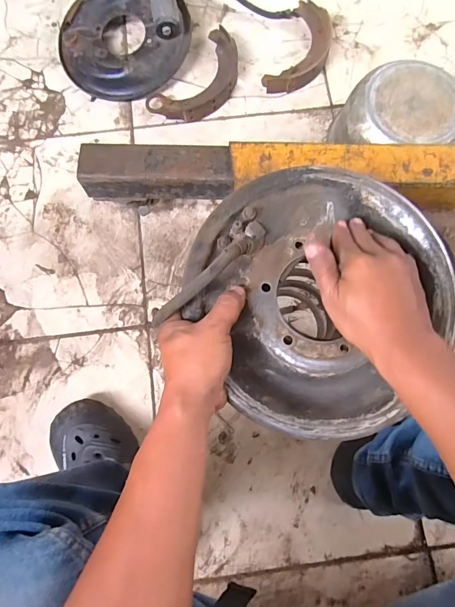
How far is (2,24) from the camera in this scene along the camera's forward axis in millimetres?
840

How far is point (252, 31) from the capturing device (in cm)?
83.4

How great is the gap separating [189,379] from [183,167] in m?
0.373

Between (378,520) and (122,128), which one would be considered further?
(122,128)

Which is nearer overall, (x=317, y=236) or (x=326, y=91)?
(x=317, y=236)

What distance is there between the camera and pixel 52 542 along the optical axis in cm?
28.6

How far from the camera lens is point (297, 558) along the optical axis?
0.619 metres

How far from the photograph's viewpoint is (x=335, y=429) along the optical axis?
1.228 feet

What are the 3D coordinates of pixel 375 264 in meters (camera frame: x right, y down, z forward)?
(0.125, -0.033, 0.338)

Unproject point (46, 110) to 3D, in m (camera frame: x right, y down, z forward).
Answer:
(-0.362, -0.385, 0.802)

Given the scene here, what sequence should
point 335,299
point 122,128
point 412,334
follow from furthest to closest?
point 122,128, point 335,299, point 412,334

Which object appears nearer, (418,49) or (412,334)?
(412,334)

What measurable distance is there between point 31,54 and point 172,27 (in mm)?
307

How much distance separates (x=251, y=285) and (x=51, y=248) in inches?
19.31

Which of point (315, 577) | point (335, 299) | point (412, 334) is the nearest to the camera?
point (412, 334)

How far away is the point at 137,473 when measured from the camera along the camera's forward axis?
11.85 inches

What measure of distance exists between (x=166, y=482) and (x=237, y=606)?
0.136 meters

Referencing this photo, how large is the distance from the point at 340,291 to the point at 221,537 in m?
0.478

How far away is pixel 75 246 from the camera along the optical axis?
0.739 m

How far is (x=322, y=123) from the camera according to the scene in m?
0.792

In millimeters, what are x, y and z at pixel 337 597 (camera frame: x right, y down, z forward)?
(167, 444, 606)

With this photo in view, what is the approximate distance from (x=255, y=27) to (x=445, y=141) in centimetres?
47.2

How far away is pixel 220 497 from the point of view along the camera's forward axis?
639mm
